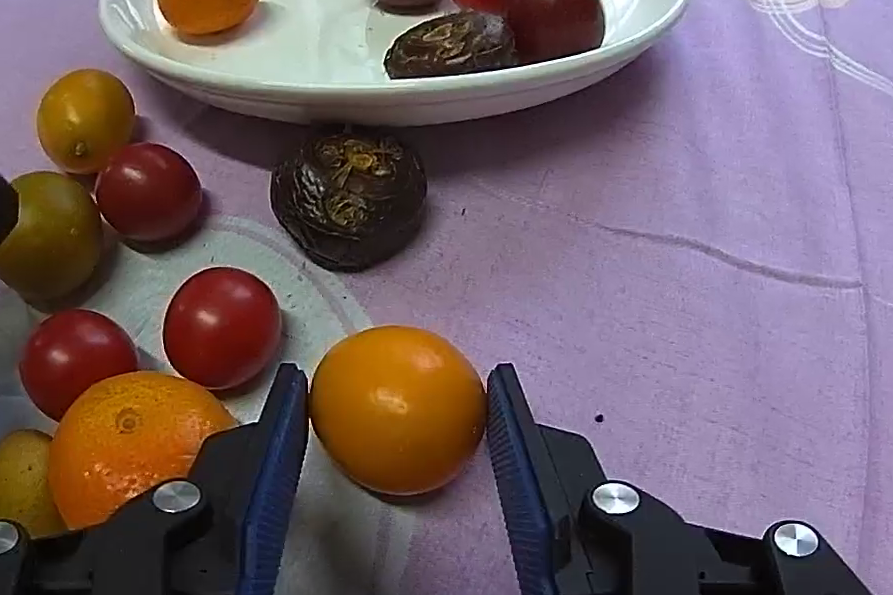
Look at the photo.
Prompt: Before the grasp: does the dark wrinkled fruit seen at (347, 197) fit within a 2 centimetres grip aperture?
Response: No.

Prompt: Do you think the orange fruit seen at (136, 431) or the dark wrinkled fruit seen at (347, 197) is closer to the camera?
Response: The orange fruit.

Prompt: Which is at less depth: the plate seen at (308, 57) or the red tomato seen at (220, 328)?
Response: The red tomato.

